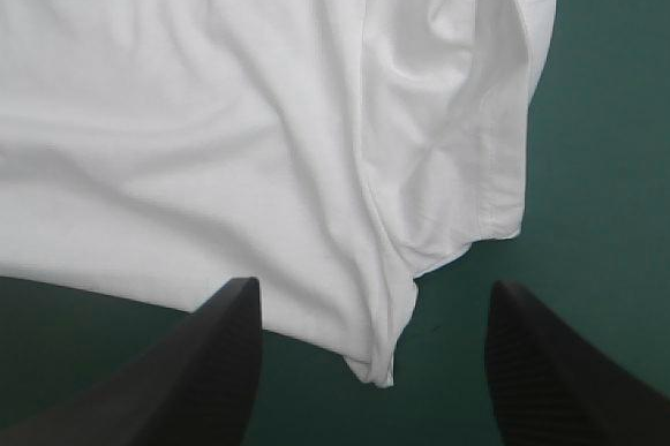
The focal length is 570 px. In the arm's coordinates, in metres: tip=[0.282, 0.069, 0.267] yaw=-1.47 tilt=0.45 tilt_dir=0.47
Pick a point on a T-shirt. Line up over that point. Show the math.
T-shirt: at (283, 101)
Where the gripper would land: (425, 250)
Error right in the picture ≈ -0.079 m
Error up in the picture ≈ 0.078 m
Picture right, in the arm's axes = (cos(yaw), sin(yaw)) = (cos(-1.47), sin(-1.47)) = (0.101, -0.995)
Picture up, in the arm's axes = (-sin(yaw), cos(yaw)) = (0.995, 0.101)
Move = error right × picture right + error up × picture up = -0.079 × (0.101, -0.995) + 0.078 × (0.995, 0.101) = (0.070, 0.086) m
Goal = tip + move = (0.282, 0.069) + (0.070, 0.086) = (0.352, 0.155) m
Distance to move = √(0.070² + 0.086²) = 0.111 m
Lined up to begin with (within 0.02 m)? 0.111 ≥ 0.02, so no
